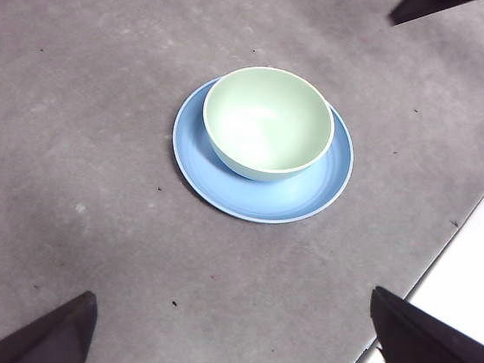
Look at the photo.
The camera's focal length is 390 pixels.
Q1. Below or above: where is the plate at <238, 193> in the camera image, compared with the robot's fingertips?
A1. above

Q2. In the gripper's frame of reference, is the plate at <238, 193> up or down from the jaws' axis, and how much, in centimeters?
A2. 6 centimeters down

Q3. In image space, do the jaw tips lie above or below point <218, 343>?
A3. above

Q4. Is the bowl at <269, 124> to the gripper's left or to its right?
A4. right

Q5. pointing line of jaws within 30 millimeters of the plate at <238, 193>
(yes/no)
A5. no

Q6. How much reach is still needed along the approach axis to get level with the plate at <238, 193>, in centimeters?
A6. 30 centimeters

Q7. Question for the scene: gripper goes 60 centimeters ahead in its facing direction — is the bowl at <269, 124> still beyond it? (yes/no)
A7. no

